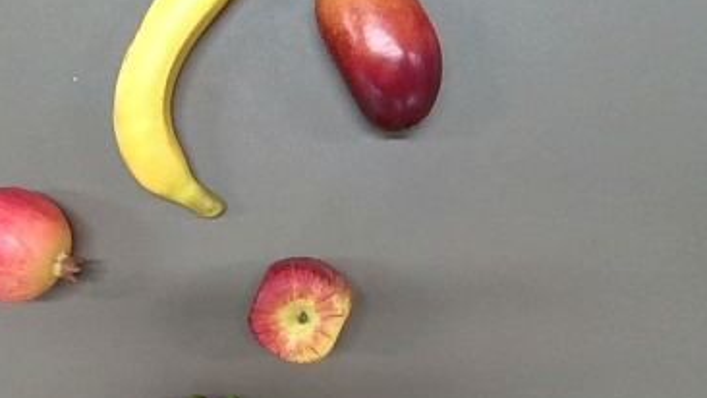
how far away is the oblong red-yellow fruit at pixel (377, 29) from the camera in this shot 448 millimeters
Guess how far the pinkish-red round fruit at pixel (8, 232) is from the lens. 474 millimeters
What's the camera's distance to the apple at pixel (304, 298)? 481 millimeters
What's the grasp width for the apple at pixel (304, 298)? 59 millimeters
